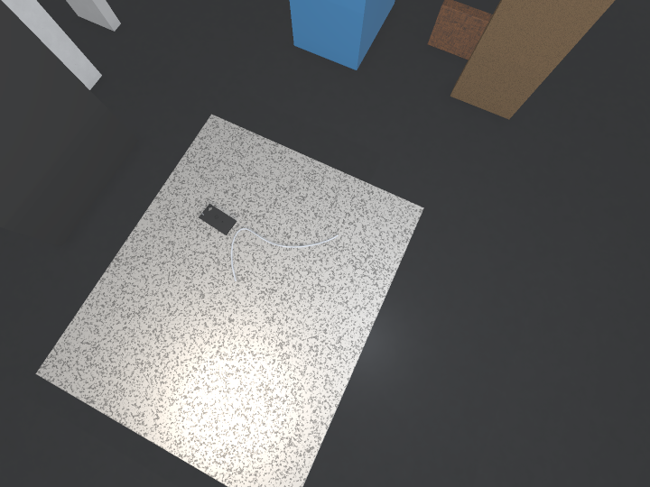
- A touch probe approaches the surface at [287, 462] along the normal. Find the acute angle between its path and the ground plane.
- Approx. 90°.
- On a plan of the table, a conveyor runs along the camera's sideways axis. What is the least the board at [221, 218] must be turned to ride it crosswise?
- Approx. 58°.
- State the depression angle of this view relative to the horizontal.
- Approx. 75°.
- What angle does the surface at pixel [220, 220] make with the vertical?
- Approx. 88°.
